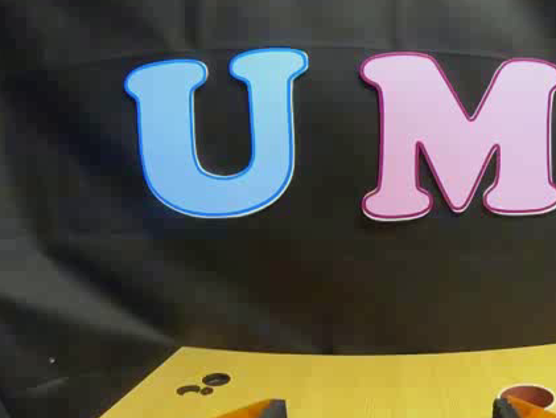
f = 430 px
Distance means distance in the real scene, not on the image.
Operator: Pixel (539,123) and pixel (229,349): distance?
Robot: 77.7 cm
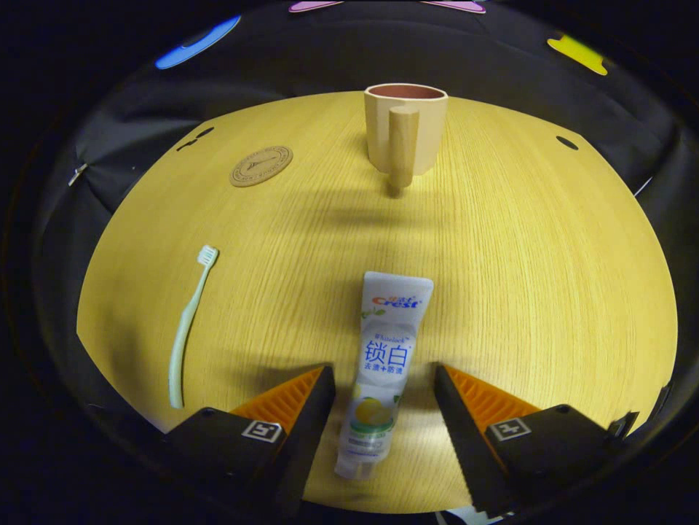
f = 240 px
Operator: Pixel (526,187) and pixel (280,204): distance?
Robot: 27.0 cm
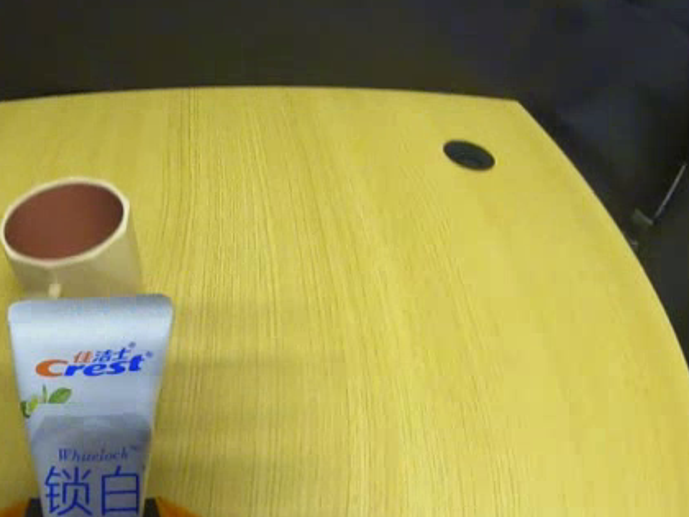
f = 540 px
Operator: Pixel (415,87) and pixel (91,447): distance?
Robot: 59.3 cm
